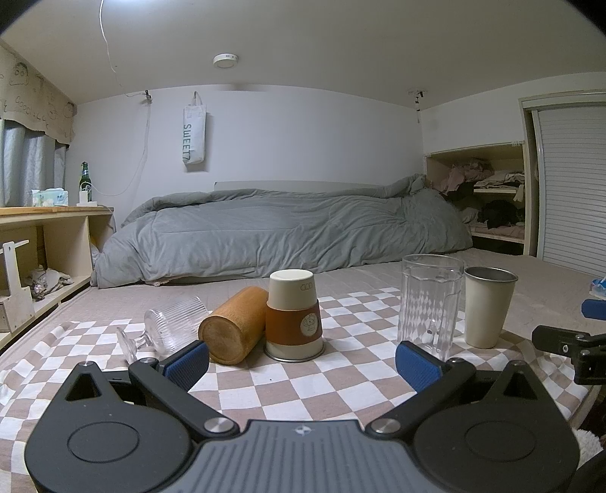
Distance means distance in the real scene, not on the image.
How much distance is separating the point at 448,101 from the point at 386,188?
0.741 metres

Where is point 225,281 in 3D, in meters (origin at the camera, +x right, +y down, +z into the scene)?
(-0.285, 0.020, 1.020)

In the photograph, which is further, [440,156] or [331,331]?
[440,156]

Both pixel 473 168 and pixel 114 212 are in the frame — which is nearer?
pixel 114 212

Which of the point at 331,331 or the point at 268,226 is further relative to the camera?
the point at 268,226

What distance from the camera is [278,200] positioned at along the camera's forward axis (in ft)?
4.303

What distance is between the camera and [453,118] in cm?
136.0

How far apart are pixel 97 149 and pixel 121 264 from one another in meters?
0.766

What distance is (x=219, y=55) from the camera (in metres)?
0.906

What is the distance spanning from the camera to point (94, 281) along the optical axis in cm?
84.0

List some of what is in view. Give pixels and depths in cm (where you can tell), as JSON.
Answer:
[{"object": "checkered cloth", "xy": [303, 387], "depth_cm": 28.3}, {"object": "ribbed stemmed glass", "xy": [167, 328]}, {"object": "grey duvet", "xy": [284, 231], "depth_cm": 113.7}, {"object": "wooden cup", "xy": [235, 330], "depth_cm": 31.1}, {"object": "brown sleeve", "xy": [294, 317], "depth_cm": 33.0}, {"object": "metal cup", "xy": [489, 307], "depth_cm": 30.7}]

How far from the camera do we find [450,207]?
4.692 feet

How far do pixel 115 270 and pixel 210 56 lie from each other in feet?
3.226

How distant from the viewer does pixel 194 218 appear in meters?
1.070

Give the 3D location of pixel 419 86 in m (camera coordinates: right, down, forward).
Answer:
(0.650, -1.057, 1.216)

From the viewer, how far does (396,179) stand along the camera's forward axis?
5.392 feet

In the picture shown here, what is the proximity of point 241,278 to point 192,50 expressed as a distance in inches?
39.46

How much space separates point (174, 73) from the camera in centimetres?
99.1
